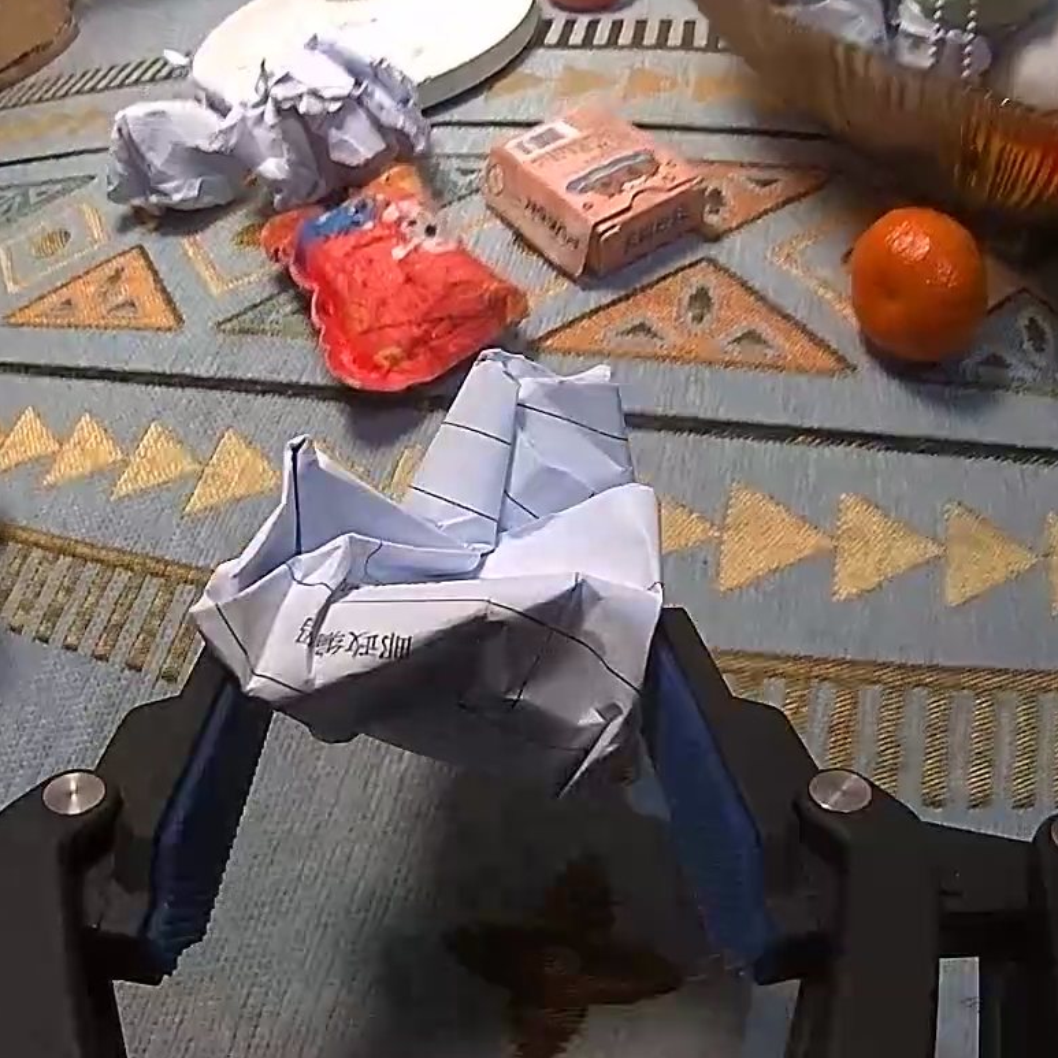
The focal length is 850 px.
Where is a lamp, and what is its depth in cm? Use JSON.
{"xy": [438, 13], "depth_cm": 33.8}
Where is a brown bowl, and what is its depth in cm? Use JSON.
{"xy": [1017, 167], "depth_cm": 16.7}
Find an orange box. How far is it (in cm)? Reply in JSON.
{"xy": [583, 185], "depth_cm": 23.7}
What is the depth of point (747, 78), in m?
0.294
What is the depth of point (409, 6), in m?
0.347
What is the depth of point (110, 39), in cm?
45.2
